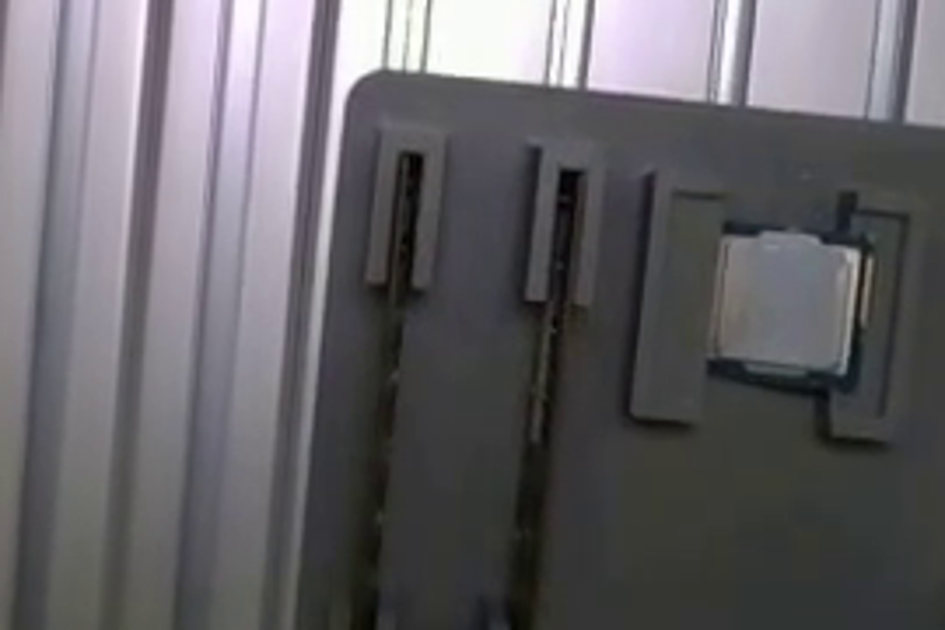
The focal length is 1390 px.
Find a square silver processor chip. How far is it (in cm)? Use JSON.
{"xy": [796, 306], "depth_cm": 32.1}
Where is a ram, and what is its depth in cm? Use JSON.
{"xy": [540, 453], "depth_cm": 32.8}
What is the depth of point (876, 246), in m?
0.320
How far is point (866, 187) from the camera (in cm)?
32.6
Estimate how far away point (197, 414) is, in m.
0.338
